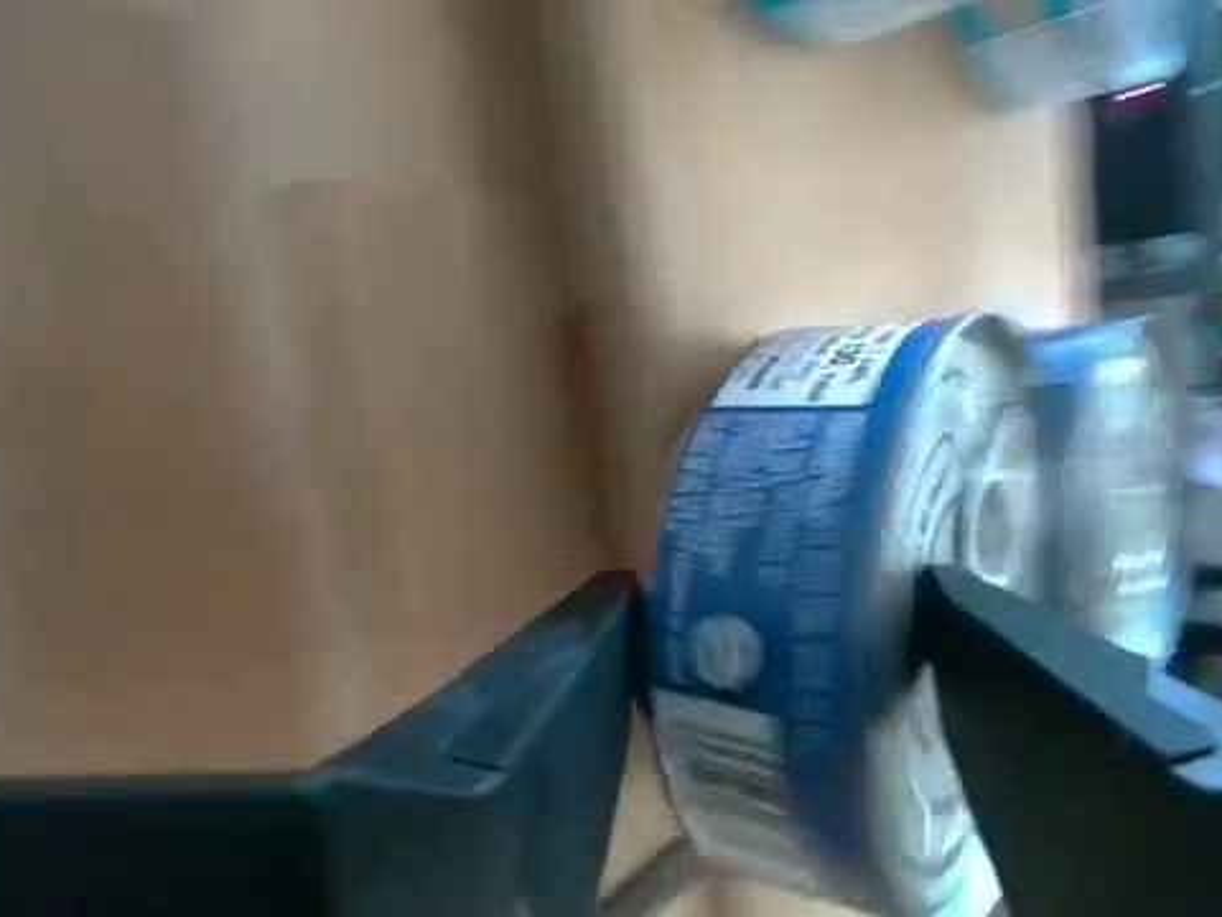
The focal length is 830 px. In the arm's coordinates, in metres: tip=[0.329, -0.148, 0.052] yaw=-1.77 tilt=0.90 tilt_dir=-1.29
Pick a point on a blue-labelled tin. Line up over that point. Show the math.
Blue-labelled tin: at (859, 449)
Spot straight below the gripper: (502, 562)
Error right in the image ~ -0.005 m, after correcting for the viewing angle (in raw pixels, the point is right of the landing spot)
Error up in the image ~ 0.020 m
Image right, in the arm's axes = (cos(yaw), sin(yaw)) = (cos(-1.77), sin(-1.77)) = (-0.198, -0.980)
Image up, in the arm's axes = (-sin(yaw), cos(yaw)) = (0.980, -0.198)
Move = error right * image right + error up * image up = -0.005 * (-0.198, -0.980) + 0.020 * (0.980, -0.198) = (0.021, 0.001) m
Target = tip + move = (0.329, -0.148) + (0.021, 0.001) = (0.350, -0.147) m
Length of the move = sqrt(0.021**2 + 0.001**2) = 0.021 m
Lined up before moving (within 0.02 m)? 0.021 >= 0.02, so no
